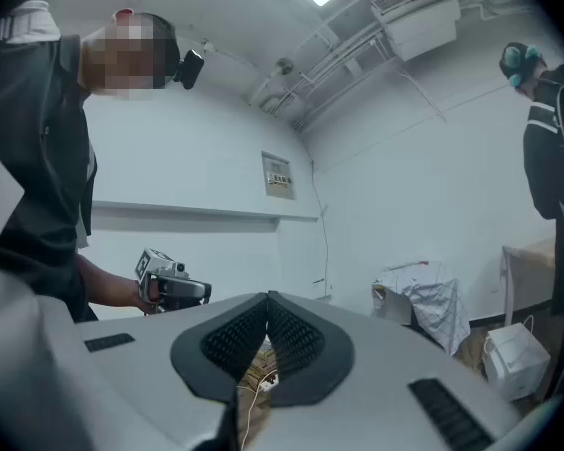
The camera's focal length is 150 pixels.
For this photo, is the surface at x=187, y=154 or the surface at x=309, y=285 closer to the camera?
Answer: The surface at x=187, y=154.
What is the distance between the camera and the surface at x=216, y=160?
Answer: 1.203 metres.
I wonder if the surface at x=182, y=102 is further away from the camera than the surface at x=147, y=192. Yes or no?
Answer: Yes.
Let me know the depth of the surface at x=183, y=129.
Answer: 1.031 metres.
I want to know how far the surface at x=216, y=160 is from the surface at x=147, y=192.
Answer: 0.638 metres.
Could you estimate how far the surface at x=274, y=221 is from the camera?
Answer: 1.688 metres.
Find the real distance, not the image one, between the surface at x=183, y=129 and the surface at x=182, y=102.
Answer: 0.383 metres.
